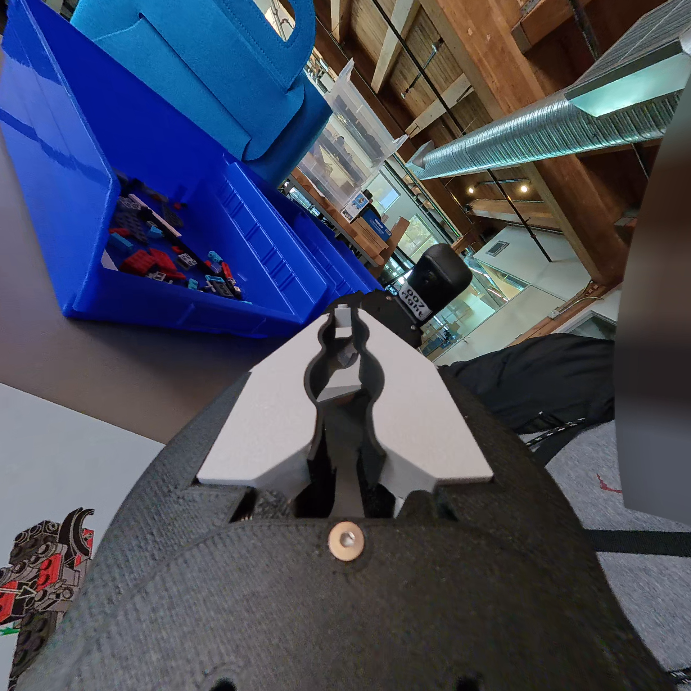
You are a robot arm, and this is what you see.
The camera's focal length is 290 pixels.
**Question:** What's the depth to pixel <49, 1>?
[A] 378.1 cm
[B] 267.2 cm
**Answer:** [B]

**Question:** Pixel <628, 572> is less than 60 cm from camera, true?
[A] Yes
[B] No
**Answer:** [A]

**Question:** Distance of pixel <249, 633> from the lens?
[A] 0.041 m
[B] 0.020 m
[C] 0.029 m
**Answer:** [A]

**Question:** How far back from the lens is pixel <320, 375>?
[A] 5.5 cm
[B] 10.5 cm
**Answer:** [B]

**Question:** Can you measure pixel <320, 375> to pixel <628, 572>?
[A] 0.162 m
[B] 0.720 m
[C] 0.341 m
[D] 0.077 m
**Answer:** [C]

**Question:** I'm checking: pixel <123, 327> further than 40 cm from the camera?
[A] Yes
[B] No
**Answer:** [B]

